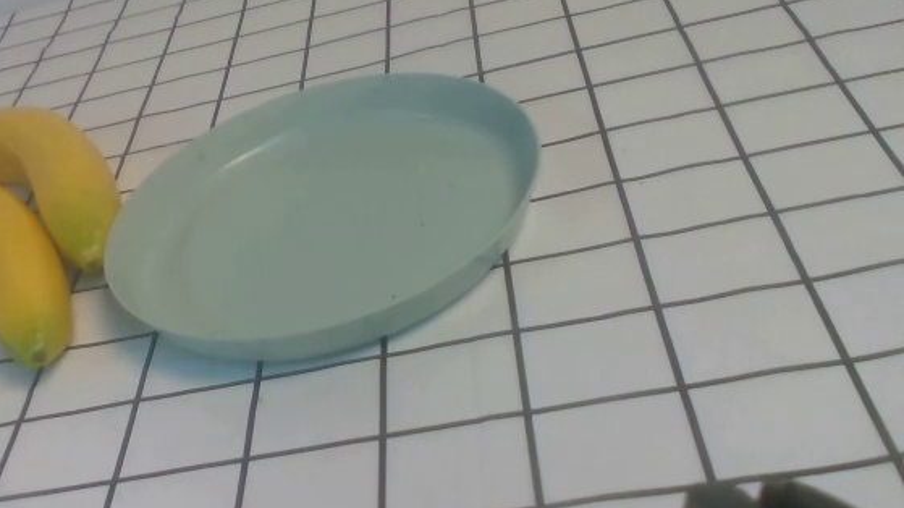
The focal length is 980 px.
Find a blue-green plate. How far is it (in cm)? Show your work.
Pixel: (348, 206)
Edge pixels: (111, 290), (538, 148)
Size in pixels = sqrt((538 - 111)^2 + (290 - 148)^2) = 450 px
True size ≈ 18.9 cm
Distance from the camera = focal length * true size / size in pixels = 980 * 18.9 / 450 = 41.2 cm
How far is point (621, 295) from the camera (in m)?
0.36
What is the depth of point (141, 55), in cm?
67.7
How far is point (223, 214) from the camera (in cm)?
46.3
